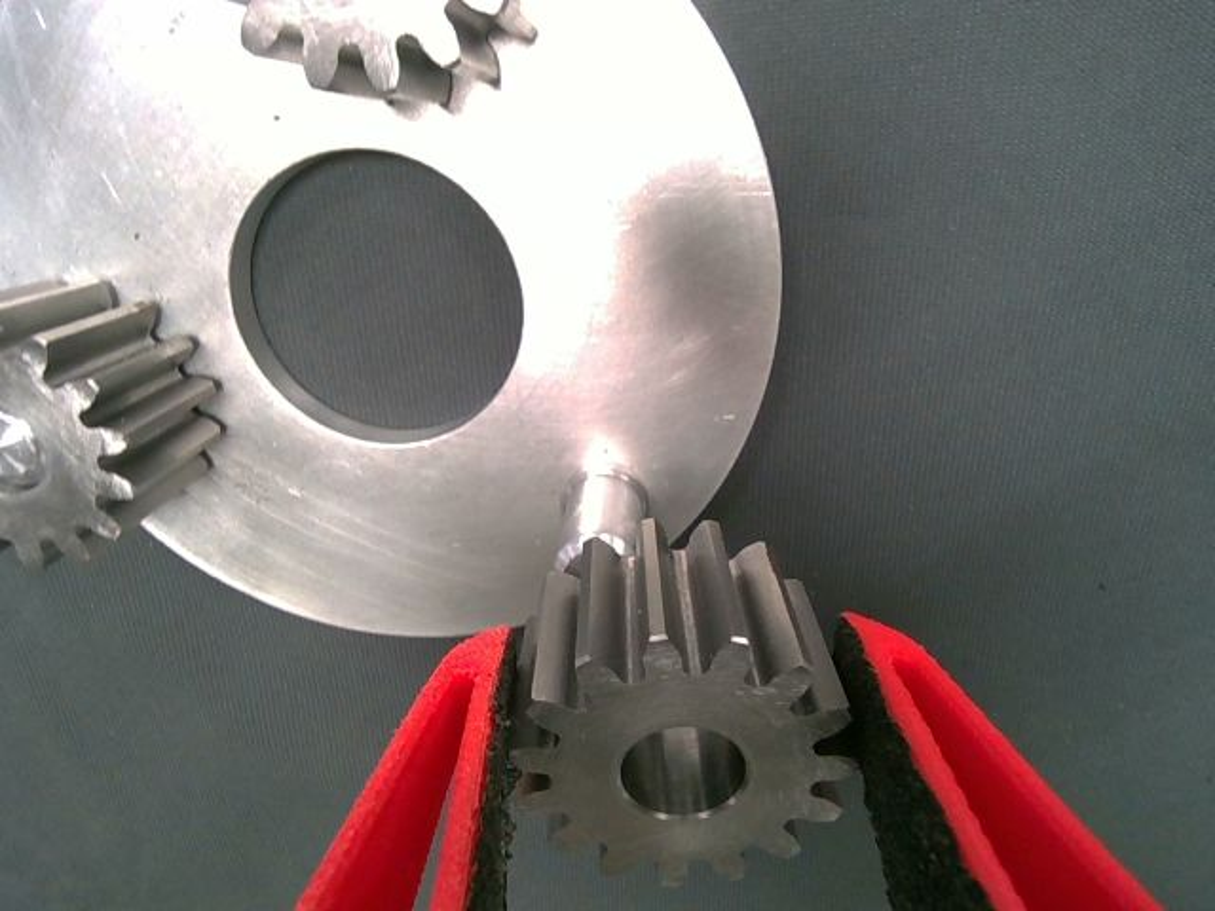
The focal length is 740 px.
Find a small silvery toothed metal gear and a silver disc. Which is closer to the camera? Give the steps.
Small silvery toothed metal gear: pixel (680, 684), depth ≈ 7.9 cm
Silver disc: pixel (614, 156), depth ≈ 11.4 cm
Comparison: 7.9 < 11.4
Answer: small silvery toothed metal gear
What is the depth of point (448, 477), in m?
0.137
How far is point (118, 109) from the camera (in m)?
0.114
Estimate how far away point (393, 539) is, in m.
0.142
